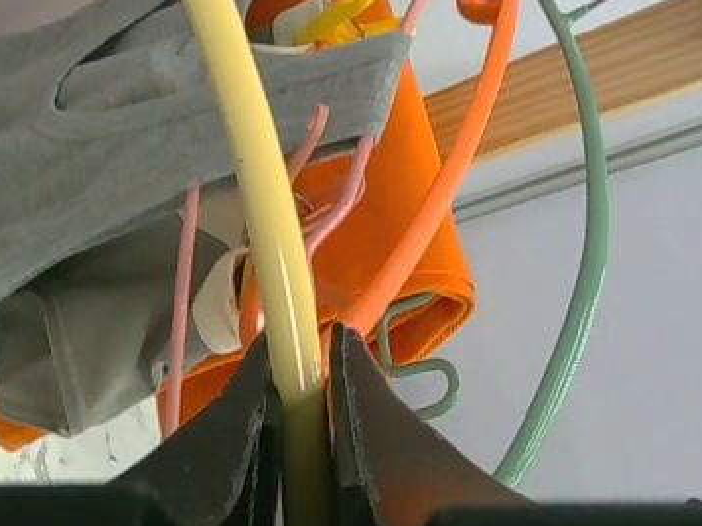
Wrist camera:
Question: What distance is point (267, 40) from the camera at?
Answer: 37.1 cm

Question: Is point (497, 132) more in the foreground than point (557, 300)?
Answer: yes

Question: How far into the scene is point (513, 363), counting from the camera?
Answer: 108.6 cm

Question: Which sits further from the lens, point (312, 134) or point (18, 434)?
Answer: point (18, 434)

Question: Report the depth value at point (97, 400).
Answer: 33.0 cm

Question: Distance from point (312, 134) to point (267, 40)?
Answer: 13.3 cm

